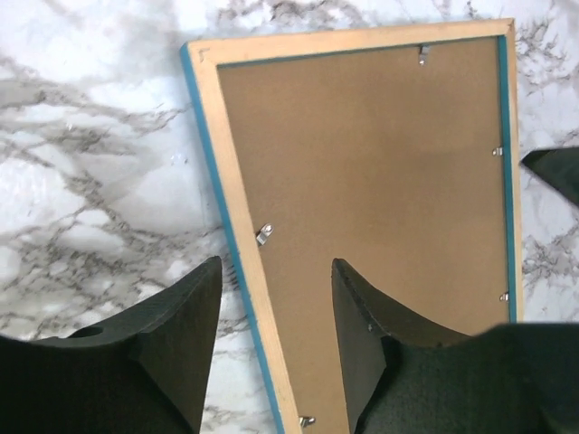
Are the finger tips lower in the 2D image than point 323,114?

Yes.

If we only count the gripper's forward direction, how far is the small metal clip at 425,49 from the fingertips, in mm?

237 mm forward.

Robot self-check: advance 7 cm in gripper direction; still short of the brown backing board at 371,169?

yes

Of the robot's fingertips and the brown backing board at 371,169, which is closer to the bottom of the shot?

The robot's fingertips are nearer the bottom of the shot than the brown backing board at 371,169.

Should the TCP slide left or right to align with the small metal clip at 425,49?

It's right for the small metal clip at 425,49.

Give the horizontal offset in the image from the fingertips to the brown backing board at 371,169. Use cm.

For the brown backing board at 371,169: 7.4 cm right.

